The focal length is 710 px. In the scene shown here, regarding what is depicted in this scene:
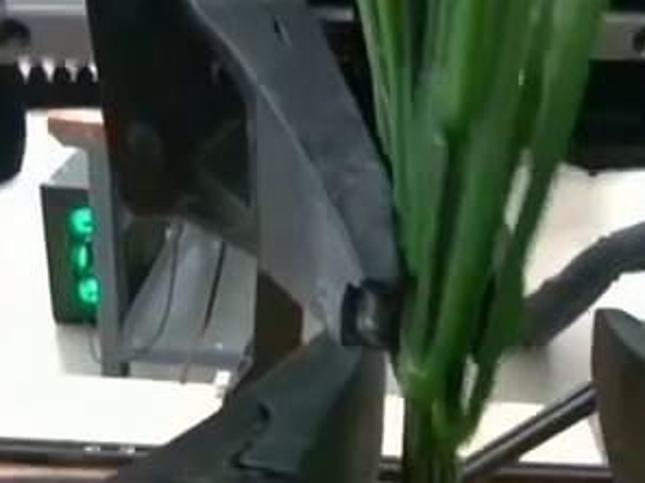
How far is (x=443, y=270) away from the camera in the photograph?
79 millimetres

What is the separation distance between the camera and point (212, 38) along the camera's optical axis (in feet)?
0.33

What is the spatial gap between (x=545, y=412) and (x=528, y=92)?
60.7cm

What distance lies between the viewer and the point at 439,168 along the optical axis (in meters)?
0.08

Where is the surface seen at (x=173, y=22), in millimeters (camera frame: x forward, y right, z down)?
(117, -23, -35)

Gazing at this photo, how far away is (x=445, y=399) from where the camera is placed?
83 millimetres

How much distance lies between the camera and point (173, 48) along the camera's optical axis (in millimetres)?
119

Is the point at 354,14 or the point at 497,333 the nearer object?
the point at 497,333

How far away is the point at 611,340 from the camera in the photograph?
0.10m

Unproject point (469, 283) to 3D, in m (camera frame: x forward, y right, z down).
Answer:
(0.078, 0.017, 0.005)

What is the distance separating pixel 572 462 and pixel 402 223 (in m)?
0.75

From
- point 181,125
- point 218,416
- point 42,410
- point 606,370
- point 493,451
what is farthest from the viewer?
point 42,410

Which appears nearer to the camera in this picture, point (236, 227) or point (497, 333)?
point (497, 333)

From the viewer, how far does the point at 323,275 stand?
0.286 feet

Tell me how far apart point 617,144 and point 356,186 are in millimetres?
104

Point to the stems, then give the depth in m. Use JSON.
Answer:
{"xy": [432, 366], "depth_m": 0.082}

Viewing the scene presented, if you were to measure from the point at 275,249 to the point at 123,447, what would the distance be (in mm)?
702

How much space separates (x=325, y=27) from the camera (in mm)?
133
